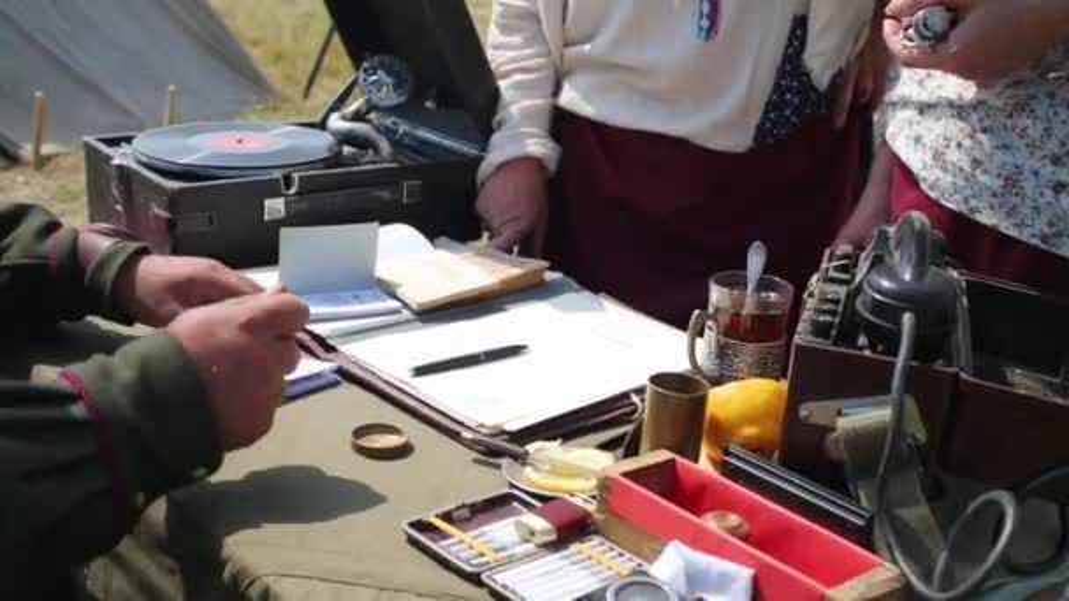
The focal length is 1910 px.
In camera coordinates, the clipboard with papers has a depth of 6.1 feet.
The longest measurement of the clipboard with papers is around 1.2 feet.
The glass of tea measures 0.3 feet across.
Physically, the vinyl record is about 0.8 feet in length.
